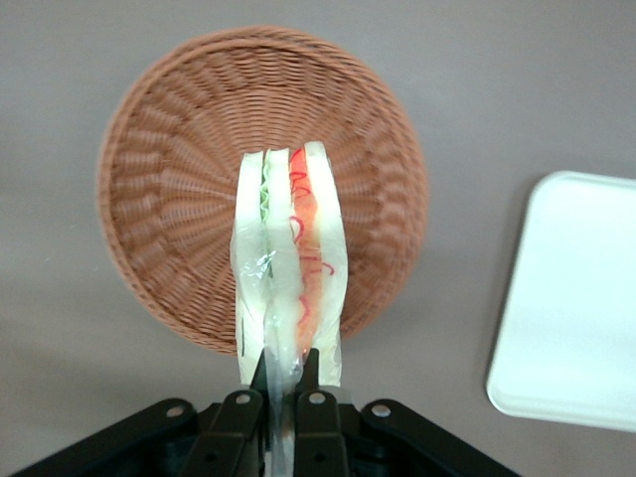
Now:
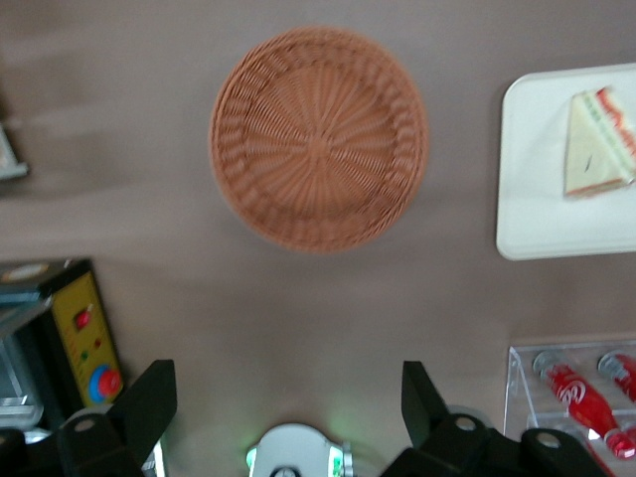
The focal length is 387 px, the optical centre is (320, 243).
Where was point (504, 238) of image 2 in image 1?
[496, 383]
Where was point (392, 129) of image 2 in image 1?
[375, 202]
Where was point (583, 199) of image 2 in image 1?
[610, 350]
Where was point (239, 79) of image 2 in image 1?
[167, 76]
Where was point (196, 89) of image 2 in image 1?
[108, 82]
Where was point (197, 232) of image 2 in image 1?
[65, 283]
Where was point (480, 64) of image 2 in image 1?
[509, 143]
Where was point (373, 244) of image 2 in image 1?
hidden
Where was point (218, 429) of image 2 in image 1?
out of view
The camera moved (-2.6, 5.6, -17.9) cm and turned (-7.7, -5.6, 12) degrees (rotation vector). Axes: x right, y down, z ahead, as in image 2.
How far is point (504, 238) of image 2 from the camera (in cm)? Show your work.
In image 1: (496, 383)
Lens distortion: small
Corrected for the turn = (496, 383) rotated by (7.7, 5.6, -12) degrees = (558, 289)
Shift in x = 558 - 504 = 54 px
Pixels from centre = 558 - 320 = 238 px
Depth = (focal length * move right - pixels from centre * move ahead) / shift = (387 * (-2.6) - 238 * (-17.9)) / 54 = (-1006.2 - (-4260.2)) / 54 = 3254 / 54 = 60.3 cm
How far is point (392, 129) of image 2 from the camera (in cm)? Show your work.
In image 1: (375, 202)
Lens distortion: small
Corrected for the turn = (375, 202) rotated by (7.7, 5.6, -12) degrees = (400, 132)
Shift in x = 400 - 392 = 8 px, too small to triangulate
Depth: about 53.7 cm
